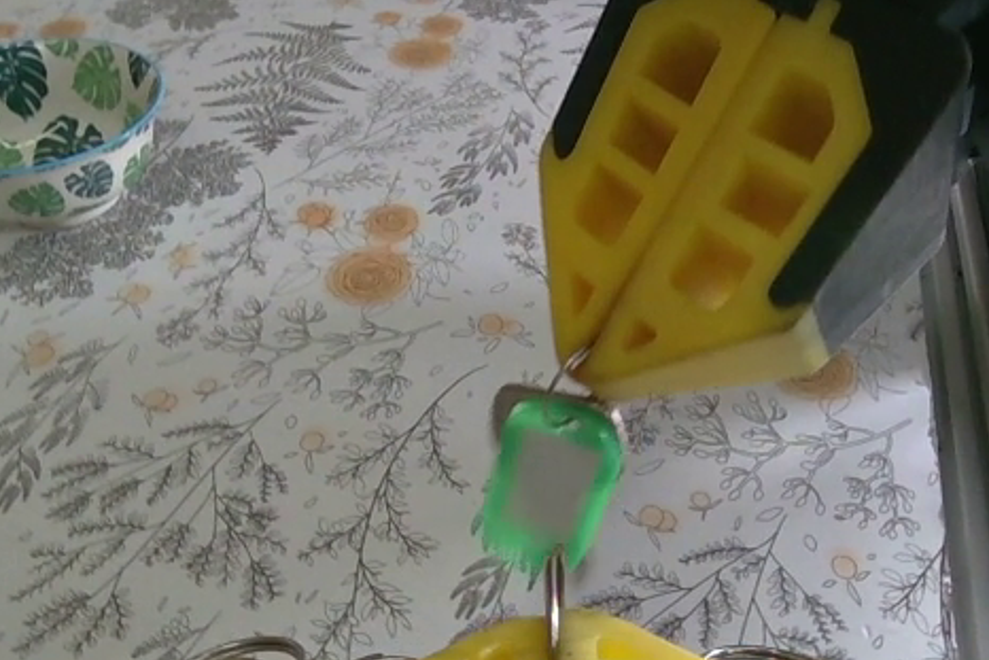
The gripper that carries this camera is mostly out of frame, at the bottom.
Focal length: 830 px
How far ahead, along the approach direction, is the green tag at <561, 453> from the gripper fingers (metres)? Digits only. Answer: 0.047
